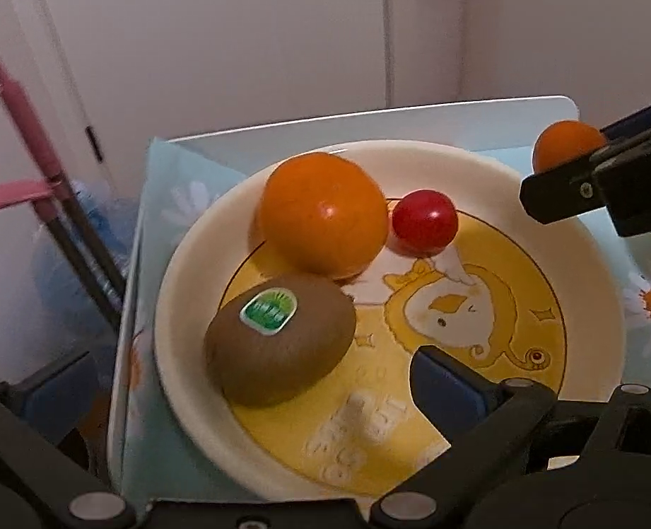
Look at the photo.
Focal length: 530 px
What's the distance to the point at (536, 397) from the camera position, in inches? The point at (536, 397) sits about 3.8in away.
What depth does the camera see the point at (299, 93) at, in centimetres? About 123.5cm from the camera.
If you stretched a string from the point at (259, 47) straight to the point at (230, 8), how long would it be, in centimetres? Close to 11.9cm.
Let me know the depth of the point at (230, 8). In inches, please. That's 40.9in.
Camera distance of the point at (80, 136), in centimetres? The depth is 120.0cm.
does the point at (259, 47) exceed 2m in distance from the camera no
